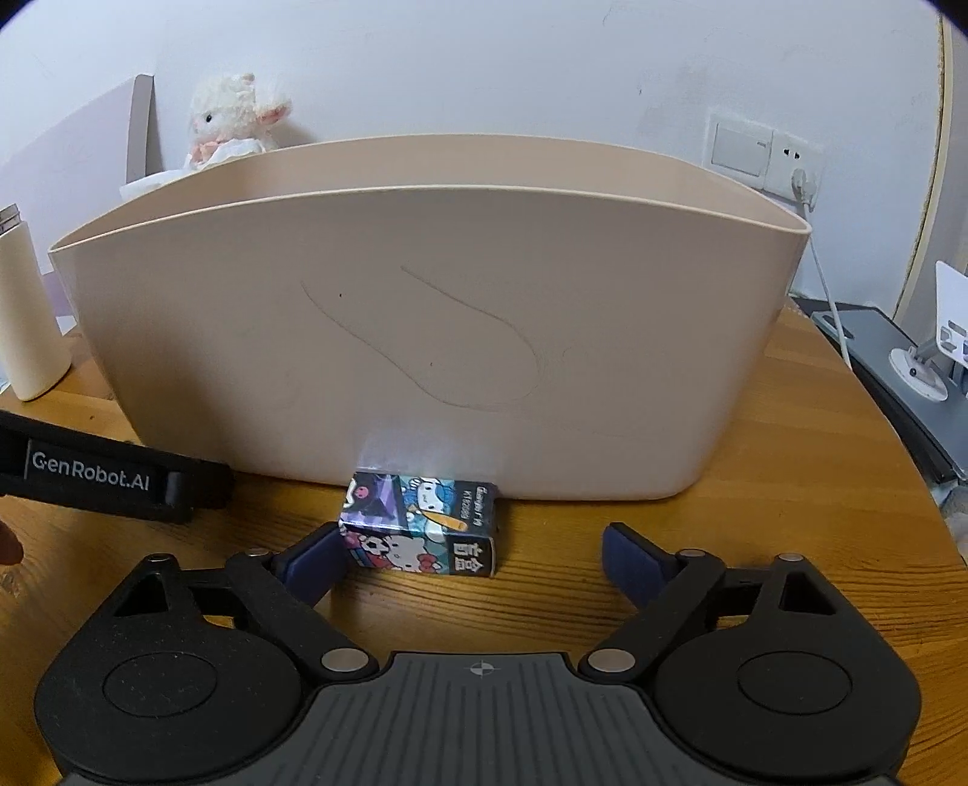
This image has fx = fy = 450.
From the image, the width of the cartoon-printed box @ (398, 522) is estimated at 3.2 cm.
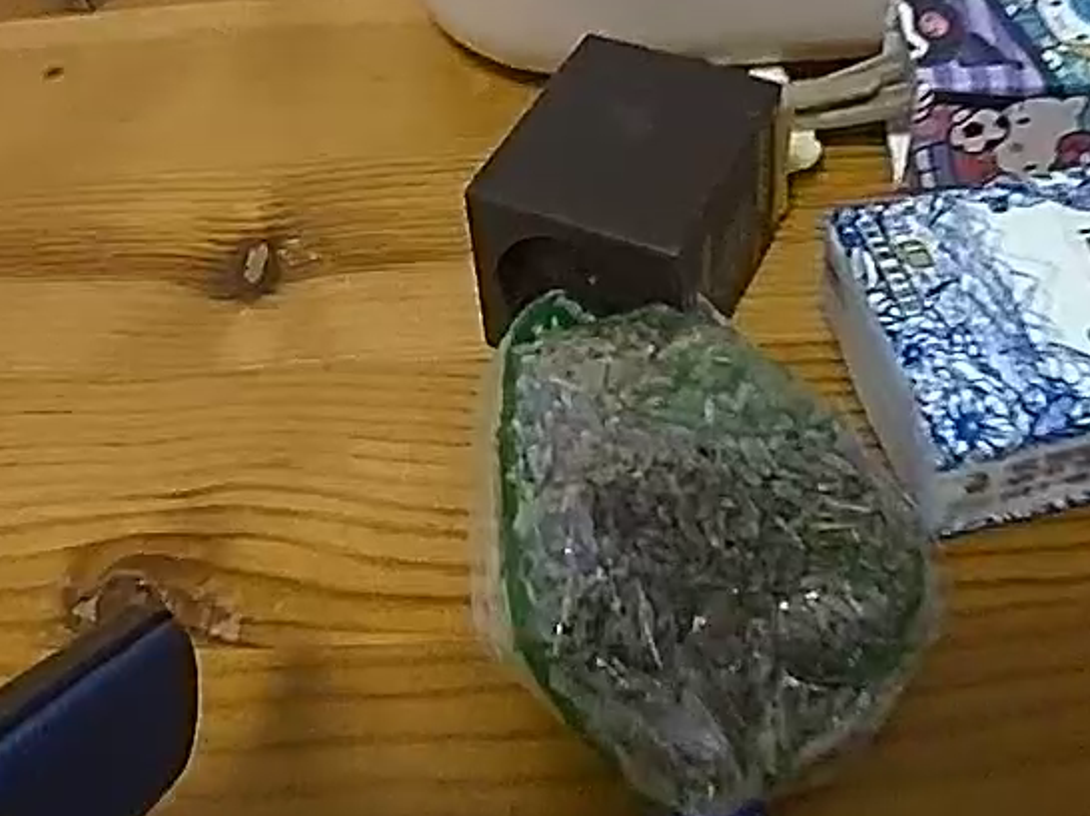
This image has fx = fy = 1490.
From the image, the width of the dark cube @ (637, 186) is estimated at 4.6 cm.
